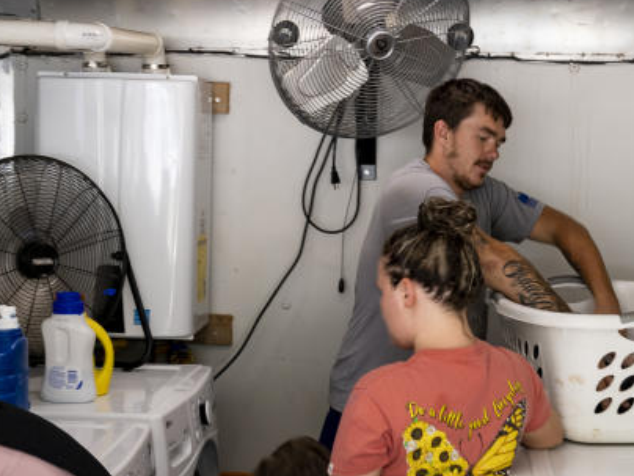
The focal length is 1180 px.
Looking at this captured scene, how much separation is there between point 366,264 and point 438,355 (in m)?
1.16

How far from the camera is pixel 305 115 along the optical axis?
352 centimetres

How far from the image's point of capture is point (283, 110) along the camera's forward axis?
4033mm

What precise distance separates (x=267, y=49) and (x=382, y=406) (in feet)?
6.42

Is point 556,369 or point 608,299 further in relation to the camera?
point 608,299

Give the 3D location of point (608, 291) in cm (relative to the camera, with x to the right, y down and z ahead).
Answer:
(80, 15, 320)

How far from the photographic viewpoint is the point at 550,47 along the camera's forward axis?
3.93 metres

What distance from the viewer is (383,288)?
231 cm

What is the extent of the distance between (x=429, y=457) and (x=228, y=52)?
219 cm

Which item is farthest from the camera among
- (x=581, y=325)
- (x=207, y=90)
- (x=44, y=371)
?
(x=207, y=90)

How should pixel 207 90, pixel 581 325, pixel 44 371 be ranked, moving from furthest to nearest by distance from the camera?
pixel 207 90
pixel 44 371
pixel 581 325

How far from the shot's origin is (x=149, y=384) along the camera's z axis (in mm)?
3344

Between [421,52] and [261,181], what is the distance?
2.97 ft

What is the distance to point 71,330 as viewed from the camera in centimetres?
305

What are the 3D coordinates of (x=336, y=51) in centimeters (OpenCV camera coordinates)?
(6, -53, 339)

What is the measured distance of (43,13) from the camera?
4087 millimetres

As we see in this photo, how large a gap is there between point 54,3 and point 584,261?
2.01 meters

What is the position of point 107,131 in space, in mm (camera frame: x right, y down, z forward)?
(-634, -323, 3636)

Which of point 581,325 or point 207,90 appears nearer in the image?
point 581,325

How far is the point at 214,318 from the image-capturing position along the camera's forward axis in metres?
4.14

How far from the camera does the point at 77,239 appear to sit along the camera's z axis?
11.3 feet

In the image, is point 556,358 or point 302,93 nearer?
point 556,358

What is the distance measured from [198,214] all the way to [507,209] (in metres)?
0.97
